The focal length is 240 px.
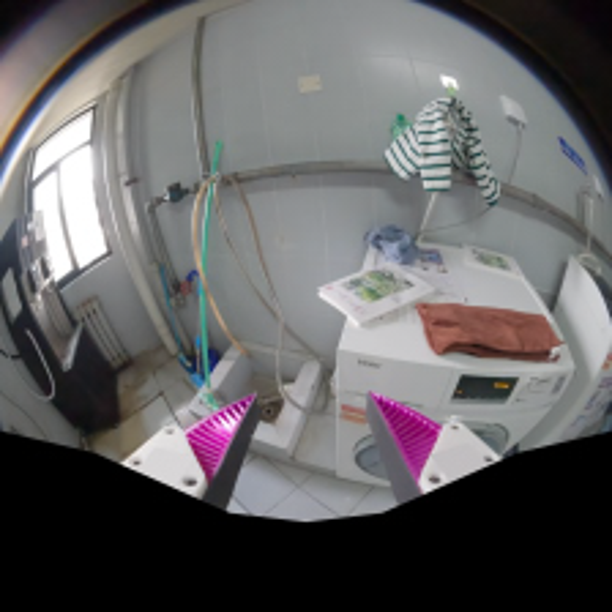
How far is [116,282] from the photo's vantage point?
4.883ft

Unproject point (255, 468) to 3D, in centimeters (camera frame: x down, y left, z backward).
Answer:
(85.0, 26.6, -101.0)

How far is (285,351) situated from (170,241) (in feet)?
3.205

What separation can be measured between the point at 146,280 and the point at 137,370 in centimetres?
81.5

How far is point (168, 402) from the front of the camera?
4.521 feet

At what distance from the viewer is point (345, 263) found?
981mm

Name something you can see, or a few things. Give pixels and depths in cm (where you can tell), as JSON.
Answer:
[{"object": "window", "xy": [72, 206]}, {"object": "reddish-brown towel", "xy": [490, 331], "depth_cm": 35.0}, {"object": "tiled floor", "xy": [296, 465], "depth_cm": 99.7}, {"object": "striped green-and-white garment", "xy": [443, 143], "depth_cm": 43.3}, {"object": "small white bin", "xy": [230, 375], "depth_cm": 132.3}, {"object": "white washing machine", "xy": [465, 383], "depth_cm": 33.0}]

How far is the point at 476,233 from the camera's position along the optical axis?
0.704 meters

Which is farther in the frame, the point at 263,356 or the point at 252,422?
the point at 263,356

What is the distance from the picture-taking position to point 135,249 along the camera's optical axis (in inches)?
52.30

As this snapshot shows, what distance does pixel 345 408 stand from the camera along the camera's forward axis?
1.547 feet

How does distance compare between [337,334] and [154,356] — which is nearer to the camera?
[337,334]

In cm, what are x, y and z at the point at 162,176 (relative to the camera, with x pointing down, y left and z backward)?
(-72.9, 81.3, -101.4)

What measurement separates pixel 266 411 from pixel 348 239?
1031 mm

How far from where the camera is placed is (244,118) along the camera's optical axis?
29.28 inches

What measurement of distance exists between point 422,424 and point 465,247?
85.4cm

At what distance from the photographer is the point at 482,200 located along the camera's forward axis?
62.6cm

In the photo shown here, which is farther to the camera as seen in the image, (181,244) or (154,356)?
(154,356)
